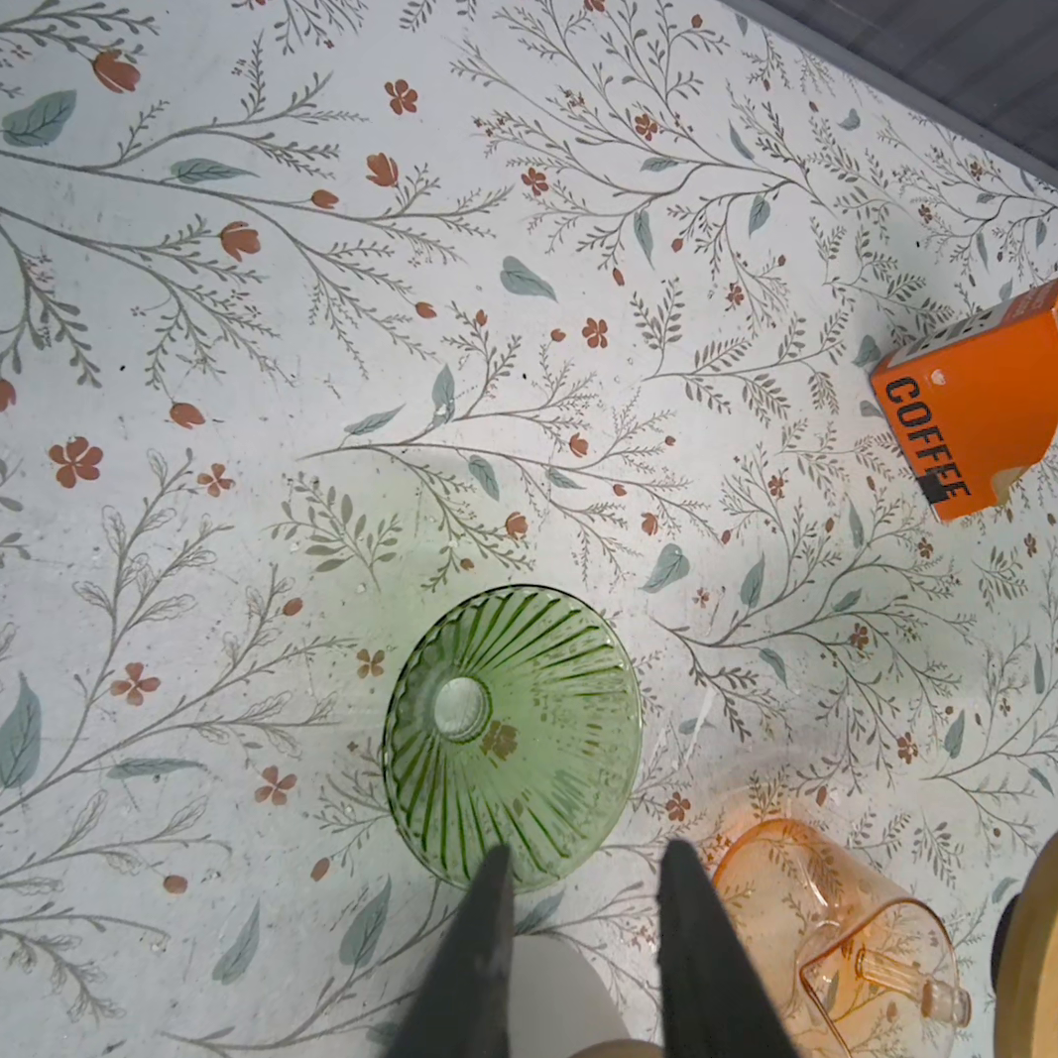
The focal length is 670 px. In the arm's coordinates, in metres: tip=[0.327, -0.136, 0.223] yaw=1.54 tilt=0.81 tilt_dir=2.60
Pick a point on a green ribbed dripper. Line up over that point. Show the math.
Green ribbed dripper: pixel (516, 716)
Going straight down, the gripper lands at: (383, 761)
Gap right in the image: about 0.067 m
Gap up in the image: about 0.007 m
Image right, in the arm's axes = (cos(yaw), sin(yaw)) = (cos(1.54), sin(1.54)) = (0.031, 1.000)
Image up, in the arm's axes = (-sin(yaw), cos(yaw)) = (-1.000, 0.031)
Move = gap right * image right + gap up * image up = 0.067 * (0.031, 1.000) + 0.007 * (-1.000, 0.031) = (-0.005, 0.067) m
New position = tip + move = (0.327, -0.136) + (-0.005, 0.067) = (0.322, -0.069) m
Length of the move = sqrt((-0.005)^2 + 0.067^2) = 0.067 m
Lined up to begin with (within 0.02 m)? 0.067 >= 0.02, so no
